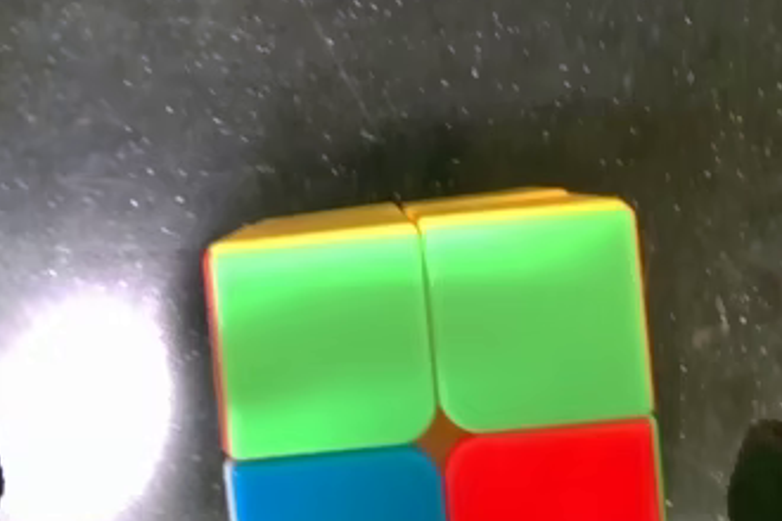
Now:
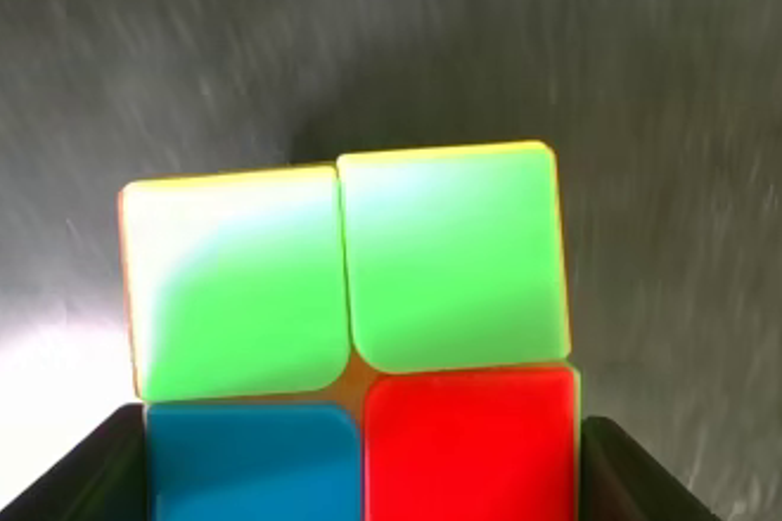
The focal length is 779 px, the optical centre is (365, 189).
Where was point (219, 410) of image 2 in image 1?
moved
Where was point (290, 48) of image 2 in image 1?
out of view
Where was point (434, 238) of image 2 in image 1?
moved
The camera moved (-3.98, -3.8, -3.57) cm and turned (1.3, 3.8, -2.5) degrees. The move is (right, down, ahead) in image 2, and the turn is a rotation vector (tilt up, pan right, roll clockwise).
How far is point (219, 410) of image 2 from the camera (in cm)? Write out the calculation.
In image 1: it moved, so can't triangulate
Depth ~ 8.5 cm
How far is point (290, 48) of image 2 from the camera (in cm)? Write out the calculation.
In image 1: out of view, so can't triangulate
Depth ~ 17.0 cm
